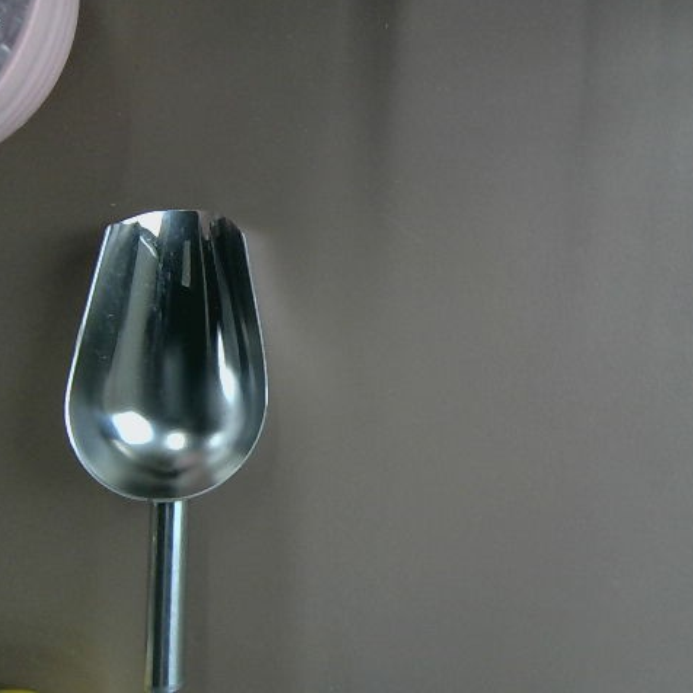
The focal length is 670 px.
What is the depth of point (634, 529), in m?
0.392
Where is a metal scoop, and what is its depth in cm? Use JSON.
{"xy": [166, 360], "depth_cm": 34.6}
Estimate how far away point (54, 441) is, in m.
0.369
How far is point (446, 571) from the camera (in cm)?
38.9
